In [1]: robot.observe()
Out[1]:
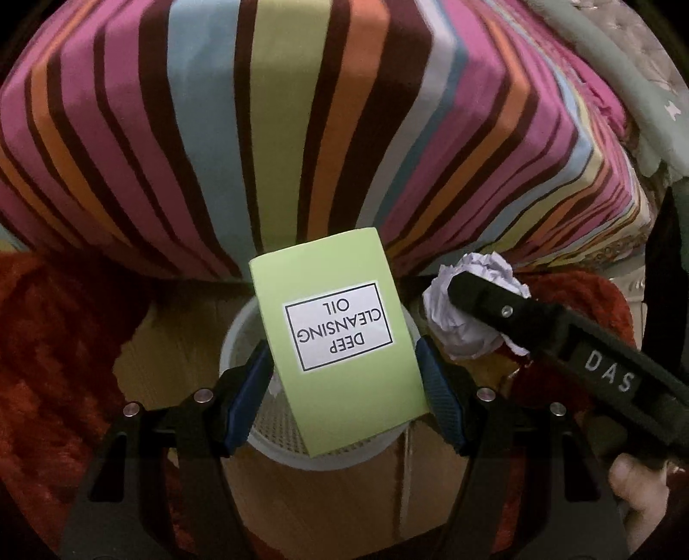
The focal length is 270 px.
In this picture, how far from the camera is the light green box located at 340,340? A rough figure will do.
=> Approximately 4 inches.
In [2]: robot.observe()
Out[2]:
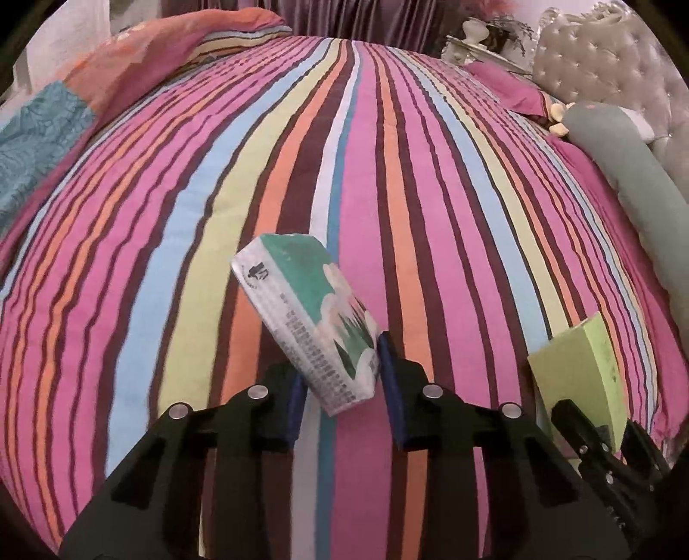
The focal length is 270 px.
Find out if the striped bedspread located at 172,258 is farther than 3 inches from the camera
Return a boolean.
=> True
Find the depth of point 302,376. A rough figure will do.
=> That's 4 inches.
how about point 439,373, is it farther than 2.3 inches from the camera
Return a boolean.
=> True
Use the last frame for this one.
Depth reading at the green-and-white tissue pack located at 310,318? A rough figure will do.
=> Looks like 3 inches.
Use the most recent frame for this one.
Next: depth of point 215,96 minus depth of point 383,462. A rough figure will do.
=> I'd say 7 inches.
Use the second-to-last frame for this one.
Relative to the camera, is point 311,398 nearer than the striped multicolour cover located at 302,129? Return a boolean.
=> True
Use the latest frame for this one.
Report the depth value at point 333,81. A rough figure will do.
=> 14 inches from the camera.
